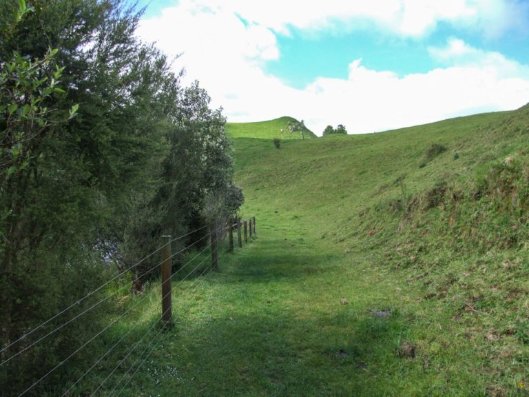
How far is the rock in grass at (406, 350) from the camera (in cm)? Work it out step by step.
Edges: (397, 351), (416, 351)
Real span ≈ 30.7 cm
Span in pixels = 416 - 397 = 19 px
Focal length ≈ 350 px
Depth = focal length × real span / span in pixels = 350 × 30.7 / 19 = 565.5 cm
